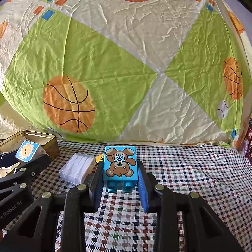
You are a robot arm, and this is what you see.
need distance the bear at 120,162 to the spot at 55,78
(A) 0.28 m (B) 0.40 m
A
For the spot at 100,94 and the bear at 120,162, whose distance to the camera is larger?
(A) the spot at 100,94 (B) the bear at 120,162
A
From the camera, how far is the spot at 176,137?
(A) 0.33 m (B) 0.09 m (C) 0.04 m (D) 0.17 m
A
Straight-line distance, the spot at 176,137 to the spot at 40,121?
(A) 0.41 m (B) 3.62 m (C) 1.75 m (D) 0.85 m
A
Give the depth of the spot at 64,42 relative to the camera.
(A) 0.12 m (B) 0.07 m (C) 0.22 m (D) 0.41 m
C
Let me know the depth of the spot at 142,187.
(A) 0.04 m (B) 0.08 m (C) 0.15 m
B
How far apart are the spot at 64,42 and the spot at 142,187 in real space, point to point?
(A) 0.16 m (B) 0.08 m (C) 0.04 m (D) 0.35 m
D
